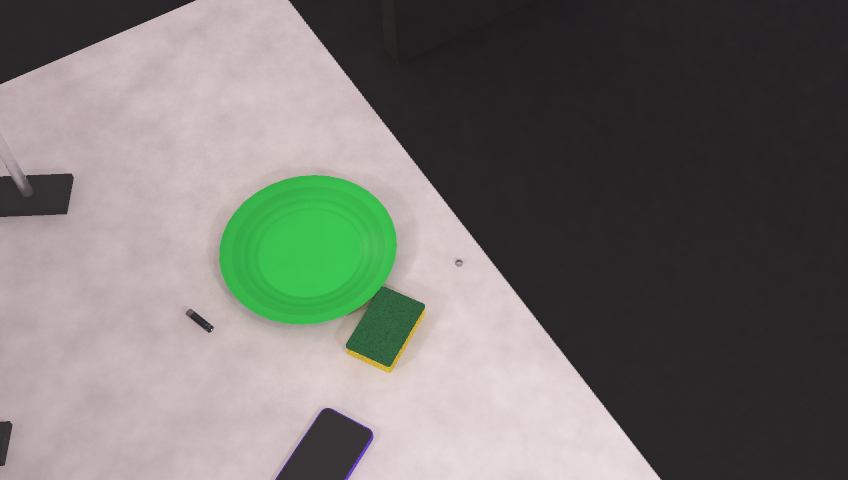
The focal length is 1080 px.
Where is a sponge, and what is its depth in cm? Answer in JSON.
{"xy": [385, 329], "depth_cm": 141.9}
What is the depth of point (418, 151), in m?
2.570
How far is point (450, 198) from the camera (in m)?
2.491
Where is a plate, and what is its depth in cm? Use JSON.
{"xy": [308, 249], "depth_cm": 151.6}
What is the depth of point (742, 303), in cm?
231.8
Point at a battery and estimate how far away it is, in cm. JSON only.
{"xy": [200, 320], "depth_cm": 145.0}
